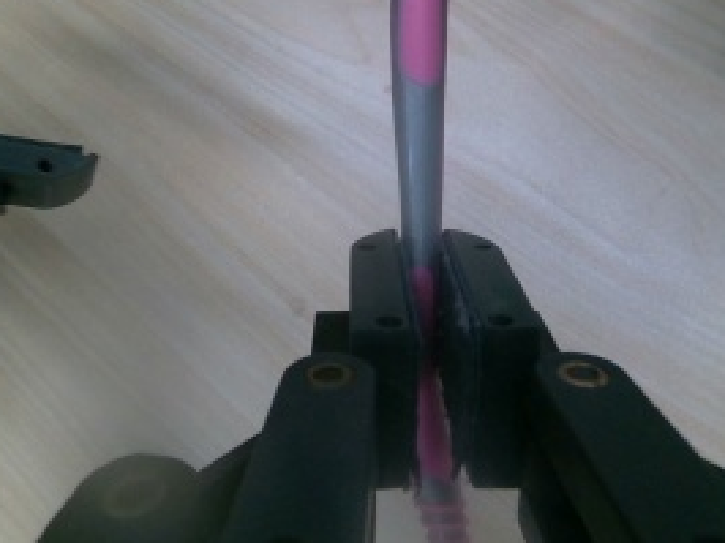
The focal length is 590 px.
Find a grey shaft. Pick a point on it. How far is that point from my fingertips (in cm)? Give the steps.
Where the fingertips would meet: at (414, 279), depth ≈ 11.2 cm
Grey shaft: at (418, 102), depth ≈ 8.5 cm
Ahead = object depth − fingertip depth = 8.5 − 11.2 = -2.7 cm
Right of the fingertips ≈ -0.2 cm
Down from the fingertips ≈ -2.7 cm
Total distance = √(ahead² + right² + down²) = √((-2.7)² + (-0.2)² + (-2.7)²) = 3.8 cm
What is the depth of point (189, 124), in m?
0.236
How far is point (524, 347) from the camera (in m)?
0.071
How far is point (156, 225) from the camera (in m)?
0.233
